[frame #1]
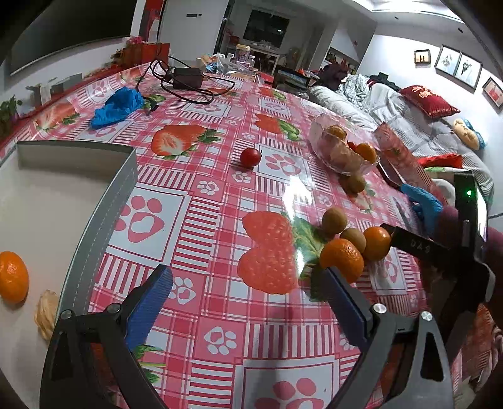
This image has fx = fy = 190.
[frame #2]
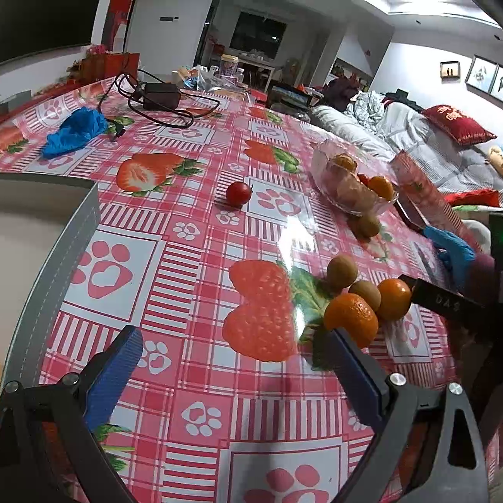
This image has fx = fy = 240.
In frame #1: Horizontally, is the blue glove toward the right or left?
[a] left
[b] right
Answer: [a] left
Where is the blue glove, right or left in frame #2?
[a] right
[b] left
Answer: [b] left
